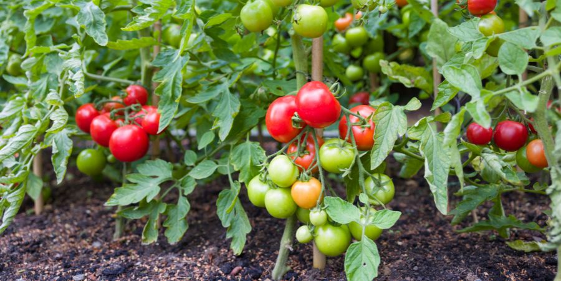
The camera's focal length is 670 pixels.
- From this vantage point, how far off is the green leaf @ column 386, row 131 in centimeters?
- Roughly 96.8 cm from the viewpoint.
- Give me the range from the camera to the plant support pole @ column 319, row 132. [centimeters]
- Close to 109.1 cm.
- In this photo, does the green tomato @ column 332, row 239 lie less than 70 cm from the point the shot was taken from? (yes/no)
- no
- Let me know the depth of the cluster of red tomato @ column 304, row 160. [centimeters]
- Depth: 102.0 cm.
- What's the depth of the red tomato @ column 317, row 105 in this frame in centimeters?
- Somewhere near 96.0 cm.
